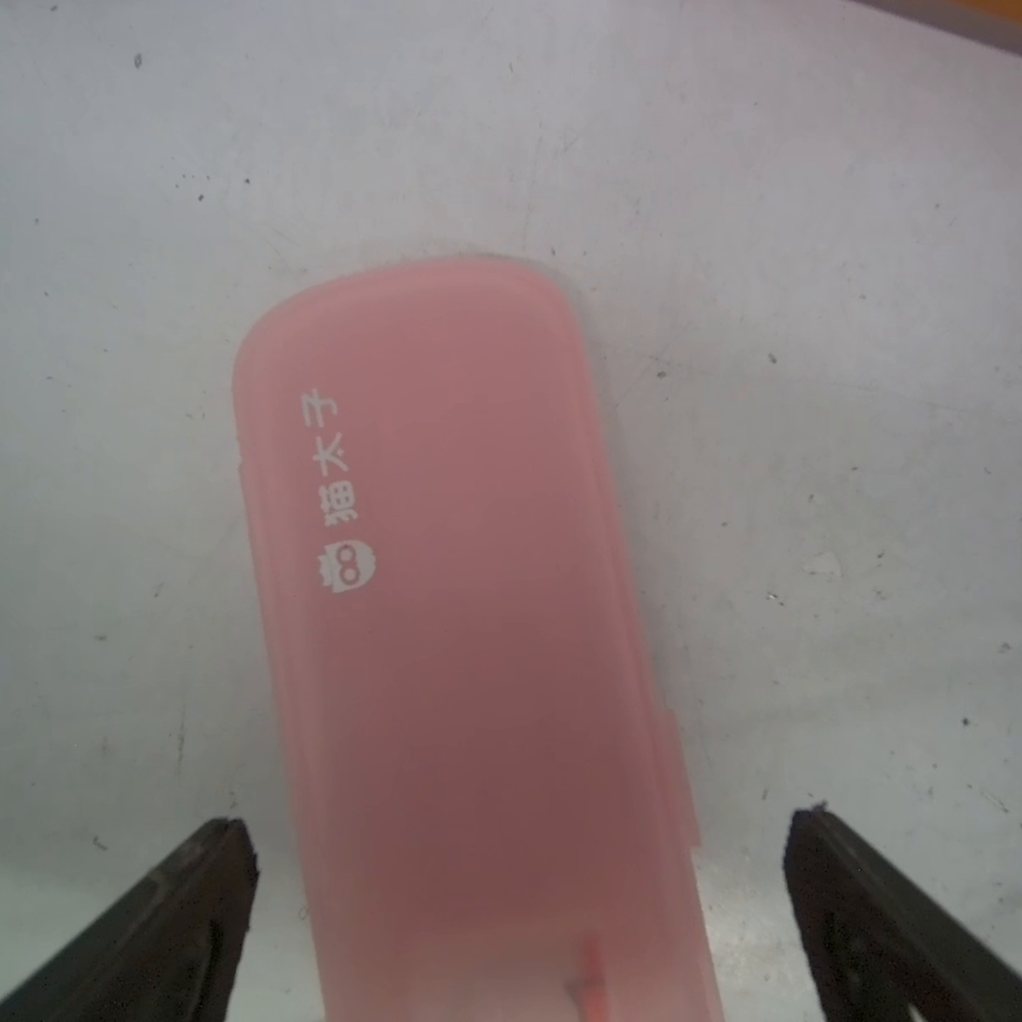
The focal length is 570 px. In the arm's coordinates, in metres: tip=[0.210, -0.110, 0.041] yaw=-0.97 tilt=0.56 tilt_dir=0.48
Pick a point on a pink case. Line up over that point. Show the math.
Pink case: at (494, 811)
Spot straight below the gripper: (490, 777)
Error right in the image ≈ 0.001 m
Error up in the image ≈ -0.007 m
Image right, in the arm's axes = (cos(yaw), sin(yaw)) = (cos(-0.97), sin(-0.97)) = (0.565, -0.825)
Image up, in the arm's axes = (-sin(yaw), cos(yaw)) = (0.825, 0.565)
Move = error right * image right + error up * image up = 0.001 * (0.565, -0.825) + (-0.007) * (0.825, 0.565) = (-0.005, -0.005) m
Target = tip + move = (0.210, -0.110) + (-0.005, -0.005) = (0.205, -0.115) m
Length of the move = sqrt((-0.005)^2 + (-0.005)^2) = 0.007 m
Lined up before moving (within 0.02 m)? 0.007 < 0.02, so yes
